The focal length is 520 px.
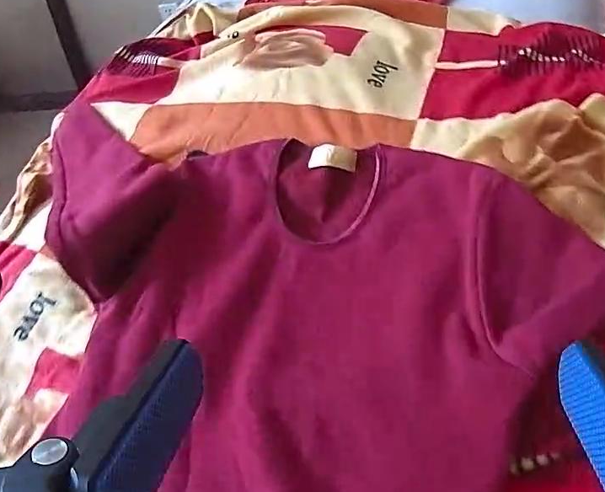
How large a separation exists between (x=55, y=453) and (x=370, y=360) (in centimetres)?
30.4

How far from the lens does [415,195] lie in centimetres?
42.6

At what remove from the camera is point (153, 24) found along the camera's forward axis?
1688mm

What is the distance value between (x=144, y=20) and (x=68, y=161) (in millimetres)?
1306

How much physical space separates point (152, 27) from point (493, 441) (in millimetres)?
1791

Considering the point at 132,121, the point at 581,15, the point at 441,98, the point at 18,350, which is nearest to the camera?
the point at 18,350

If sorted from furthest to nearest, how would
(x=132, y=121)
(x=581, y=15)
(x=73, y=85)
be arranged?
(x=73, y=85) → (x=581, y=15) → (x=132, y=121)

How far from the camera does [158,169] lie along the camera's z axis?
47.9 cm

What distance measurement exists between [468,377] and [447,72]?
0.375 m

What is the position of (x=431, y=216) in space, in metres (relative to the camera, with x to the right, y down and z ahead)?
(0.105, -0.024, 0.413)

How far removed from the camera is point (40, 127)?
1.977 m

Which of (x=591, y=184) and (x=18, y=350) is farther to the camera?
(x=18, y=350)

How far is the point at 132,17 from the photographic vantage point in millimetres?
1689

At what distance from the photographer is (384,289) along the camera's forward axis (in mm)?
391

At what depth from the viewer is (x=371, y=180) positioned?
1.475ft

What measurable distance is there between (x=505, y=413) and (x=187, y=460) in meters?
0.224

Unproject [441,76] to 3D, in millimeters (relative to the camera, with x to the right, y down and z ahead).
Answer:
(157, -194, 556)

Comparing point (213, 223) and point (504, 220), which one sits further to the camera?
point (213, 223)

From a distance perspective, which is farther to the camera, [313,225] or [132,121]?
[132,121]

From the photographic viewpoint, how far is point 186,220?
19.14 inches

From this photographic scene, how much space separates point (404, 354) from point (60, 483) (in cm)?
30.8

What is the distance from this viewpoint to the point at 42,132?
1941 mm

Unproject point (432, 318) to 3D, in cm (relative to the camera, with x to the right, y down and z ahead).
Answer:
(9.4, 5.4, 37.0)
